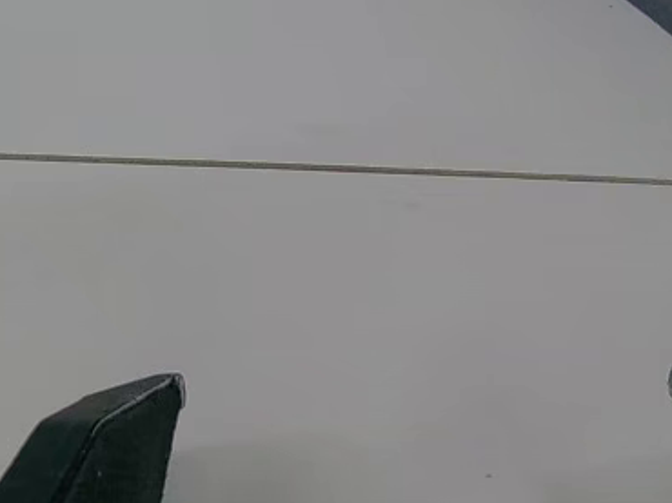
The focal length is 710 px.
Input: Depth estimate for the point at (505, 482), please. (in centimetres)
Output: 13 centimetres
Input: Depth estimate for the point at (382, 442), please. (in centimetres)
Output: 13 centimetres
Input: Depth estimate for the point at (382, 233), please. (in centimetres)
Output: 19 centimetres
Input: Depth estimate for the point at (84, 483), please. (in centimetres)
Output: 7 centimetres
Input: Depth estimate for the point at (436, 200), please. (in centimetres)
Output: 21 centimetres
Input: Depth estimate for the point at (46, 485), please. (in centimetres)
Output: 7 centimetres
